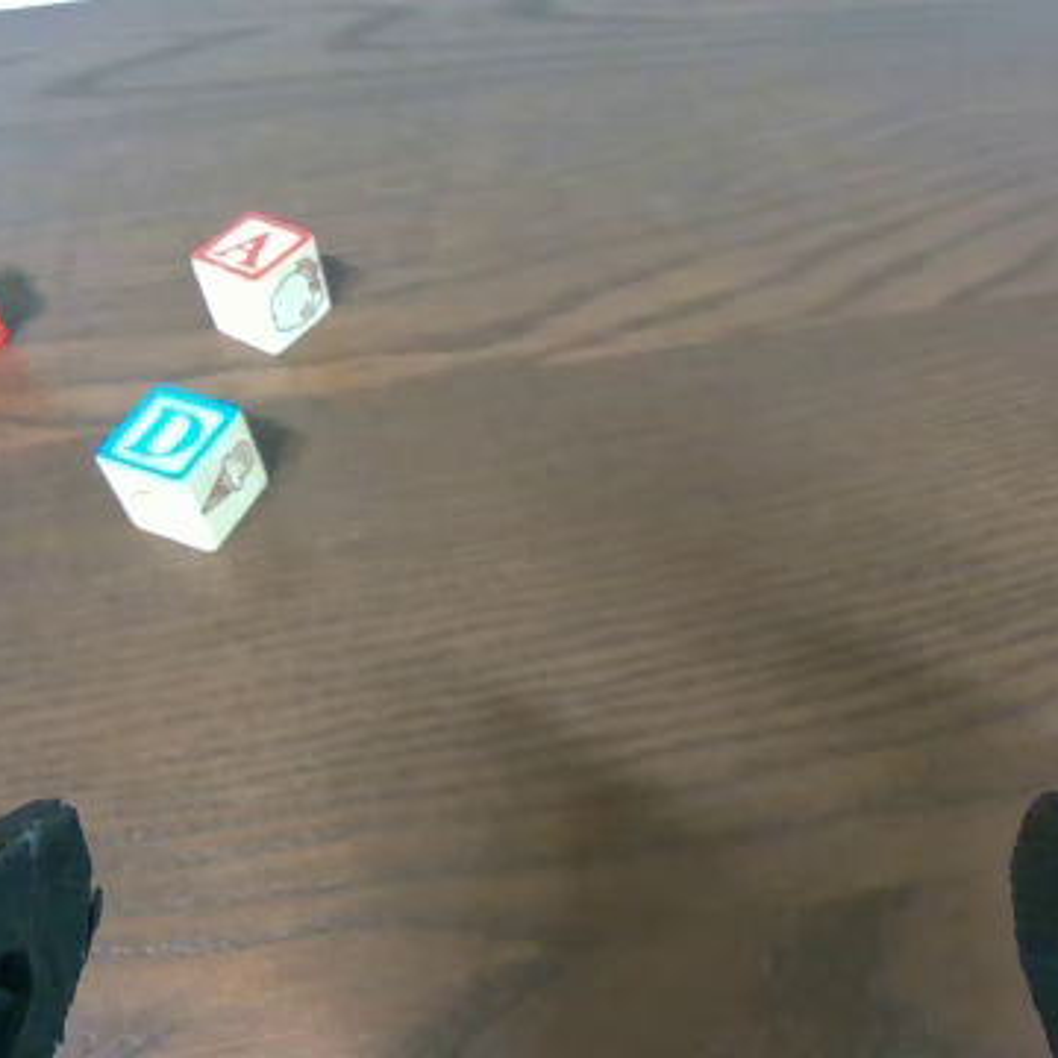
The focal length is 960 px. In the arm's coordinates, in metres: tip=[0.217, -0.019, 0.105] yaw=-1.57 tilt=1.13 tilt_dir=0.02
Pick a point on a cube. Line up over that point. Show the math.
Cube: pixel (177, 456)
Going straight down, the gripper lands: below the picture
Error right in the picture ~ -0.101 m
Error up in the picture ~ 0.142 m
Picture right, in the arm's axes = (cos(yaw), sin(yaw)) = (cos(-1.57), sin(-1.57)) = (0.001, -1.000)
Picture up, in the arm's axes = (-sin(yaw), cos(yaw)) = (1.000, 0.001)
Move = error right * picture right + error up * picture up = -0.101 * (0.001, -1.000) + 0.142 * (1.000, 0.001) = (0.142, 0.101) m
New position = tip + move = (0.217, -0.019) + (0.142, 0.101) = (0.359, 0.082) m
Length of the move = sqrt(0.142**2 + 0.101**2) = 0.174 m
Lined up before the move (within 0.02 m)? 0.174 >= 0.02, so no
